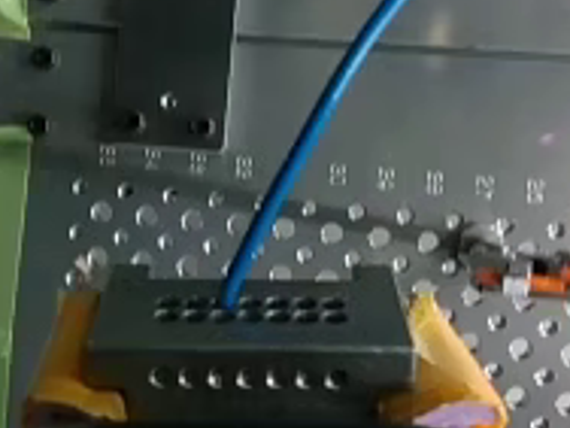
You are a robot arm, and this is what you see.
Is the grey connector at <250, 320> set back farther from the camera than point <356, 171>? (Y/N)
N
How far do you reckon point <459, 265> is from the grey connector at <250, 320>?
About 27.1cm
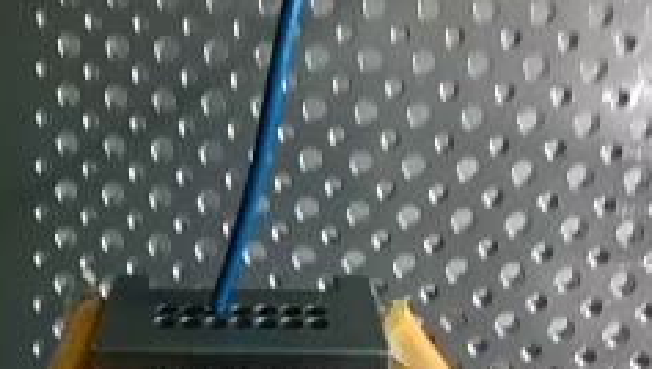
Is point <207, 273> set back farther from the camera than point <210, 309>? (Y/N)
Y
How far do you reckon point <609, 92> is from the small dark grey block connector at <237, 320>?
About 23.7cm
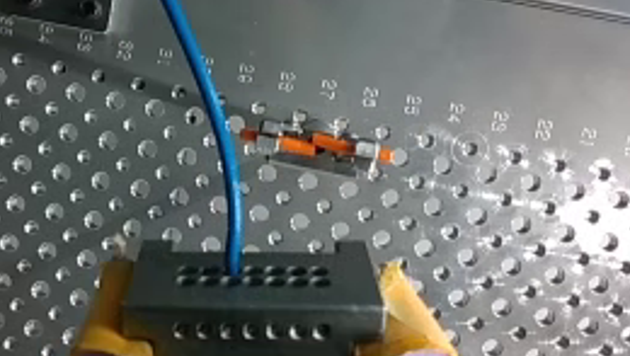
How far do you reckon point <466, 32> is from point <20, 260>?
About 24.1cm
